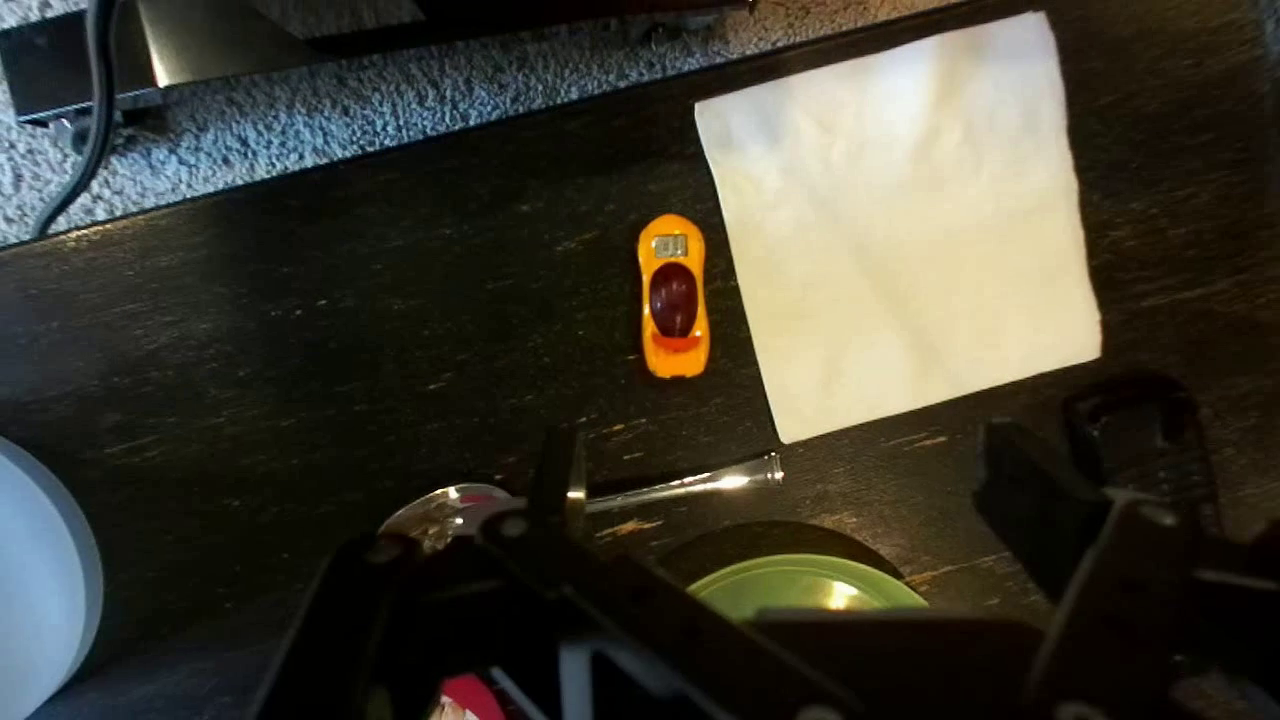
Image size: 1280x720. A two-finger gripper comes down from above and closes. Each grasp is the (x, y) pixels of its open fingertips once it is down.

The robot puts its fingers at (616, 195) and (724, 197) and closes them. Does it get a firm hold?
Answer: No

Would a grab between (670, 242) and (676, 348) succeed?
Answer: No

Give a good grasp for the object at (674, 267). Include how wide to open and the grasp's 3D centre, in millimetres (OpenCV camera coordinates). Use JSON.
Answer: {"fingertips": [[620, 297], [726, 294]], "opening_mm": 50, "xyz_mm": [13, -32, 341]}

